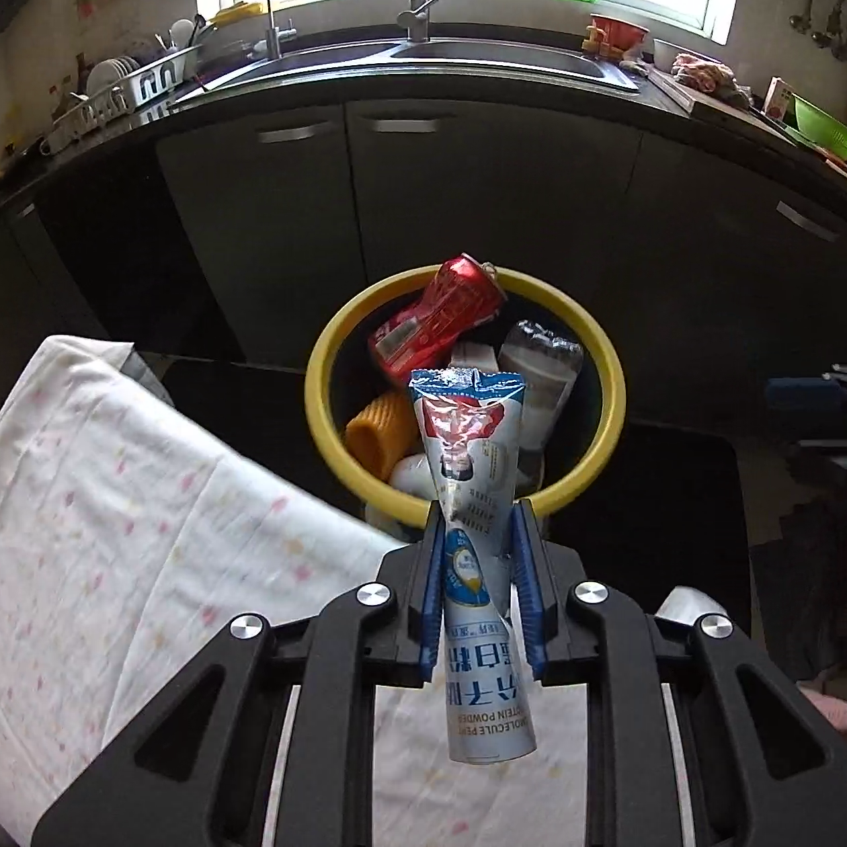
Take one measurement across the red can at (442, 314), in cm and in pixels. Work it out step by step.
Actual size: about 11.6 cm
Edges: (383, 371), (492, 267)
Size in pixels = sqrt((492 - 383)^2 + (371 - 267)^2) = 151 px
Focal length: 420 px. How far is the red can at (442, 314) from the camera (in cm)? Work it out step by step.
Distance from the camera = focal length * actual size / size in pixels = 420 * 11.6 / 151 = 32.3 cm
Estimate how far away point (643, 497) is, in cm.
91.4
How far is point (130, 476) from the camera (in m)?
0.18
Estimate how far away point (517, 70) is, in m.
0.41
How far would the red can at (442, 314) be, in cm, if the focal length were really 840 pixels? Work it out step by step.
Distance from the camera = focal length * actual size / size in pixels = 840 * 11.6 / 151 = 64.5 cm
